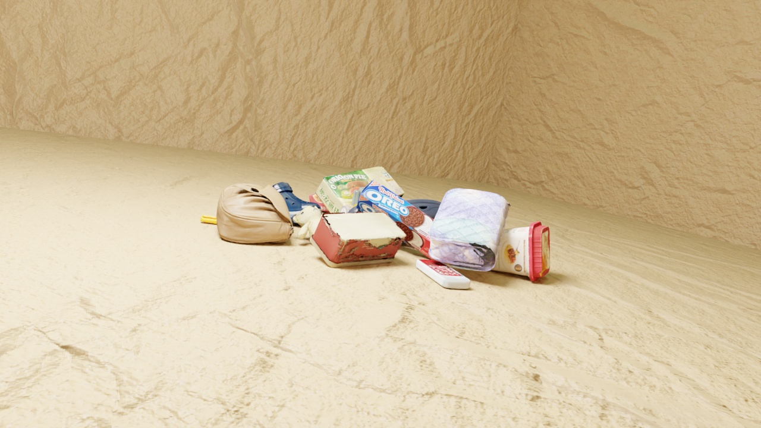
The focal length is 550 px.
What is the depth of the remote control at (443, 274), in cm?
100.8
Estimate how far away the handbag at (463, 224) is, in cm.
107.8
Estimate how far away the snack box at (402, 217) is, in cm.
115.8
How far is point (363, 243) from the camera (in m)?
0.983
